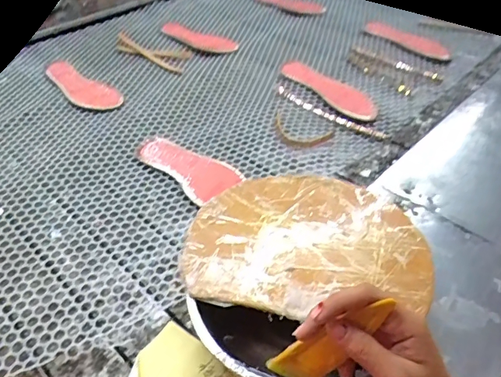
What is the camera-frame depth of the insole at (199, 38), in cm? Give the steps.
Edges: (161, 28), (236, 51)
True size across the view ≈ 18.4 cm
Apparent size = sqrt((236 - 161)^2 + (51 - 28)^2) = 78 px
Focal length ≈ 430 px
Distance = focal length * true size / apparent size = 430 * 18.4 / 78 = 101.4 cm
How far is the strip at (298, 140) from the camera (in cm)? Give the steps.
Edges: (275, 116), (334, 136)
True size across the view ≈ 10.3 cm
Apparent size = sqrt((334 - 275)^2 + (136 - 116)^2) = 62 px
Distance = focal length * true size / apparent size = 430 * 10.3 / 62 = 71.4 cm
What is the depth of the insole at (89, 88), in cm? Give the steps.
Edges: (46, 68), (118, 107)
True size across the view ≈ 16.1 cm
Apparent size = sqrt((118 - 46)^2 + (107 - 68)^2) = 82 px
Distance = focal length * true size / apparent size = 430 * 16.1 / 82 = 84.4 cm
